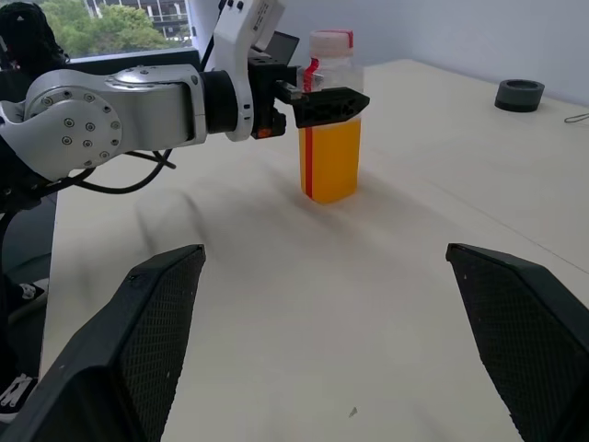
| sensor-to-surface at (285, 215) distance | 15 inches |
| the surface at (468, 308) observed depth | 4 inches |
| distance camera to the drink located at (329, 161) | 15 inches |
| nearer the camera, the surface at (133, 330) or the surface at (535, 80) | the surface at (133, 330) |
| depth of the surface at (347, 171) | 15 inches |
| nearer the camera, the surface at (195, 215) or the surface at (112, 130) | the surface at (112, 130) |
